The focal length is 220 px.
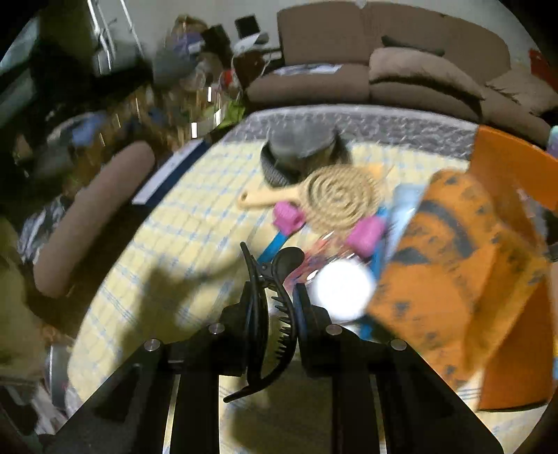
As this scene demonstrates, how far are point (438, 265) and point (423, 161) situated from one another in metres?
0.218

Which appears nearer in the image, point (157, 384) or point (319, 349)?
point (157, 384)

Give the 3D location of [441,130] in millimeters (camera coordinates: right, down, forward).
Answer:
(317, -197, 282)

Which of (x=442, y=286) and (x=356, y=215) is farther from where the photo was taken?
(x=356, y=215)

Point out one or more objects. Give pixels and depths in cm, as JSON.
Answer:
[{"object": "white round lid", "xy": [344, 290], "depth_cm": 12.8}, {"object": "orange patterned packet", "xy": [453, 265], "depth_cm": 10.0}]

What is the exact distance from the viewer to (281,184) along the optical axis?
237 mm

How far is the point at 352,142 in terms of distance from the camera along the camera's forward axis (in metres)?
0.299

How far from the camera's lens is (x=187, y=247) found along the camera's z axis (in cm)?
23.4

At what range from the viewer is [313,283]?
138 mm

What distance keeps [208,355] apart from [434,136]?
426 mm

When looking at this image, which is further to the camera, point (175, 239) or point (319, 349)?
point (175, 239)

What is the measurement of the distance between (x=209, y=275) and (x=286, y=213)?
9.7 centimetres

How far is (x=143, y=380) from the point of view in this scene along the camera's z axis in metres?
0.046

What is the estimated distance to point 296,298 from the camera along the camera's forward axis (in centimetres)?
10.5

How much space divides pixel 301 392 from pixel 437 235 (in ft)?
0.464

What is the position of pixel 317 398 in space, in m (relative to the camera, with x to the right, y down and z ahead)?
(0.031, 0.119, 0.120)

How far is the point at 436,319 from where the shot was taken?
94 millimetres

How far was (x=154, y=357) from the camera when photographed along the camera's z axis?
5.6 centimetres
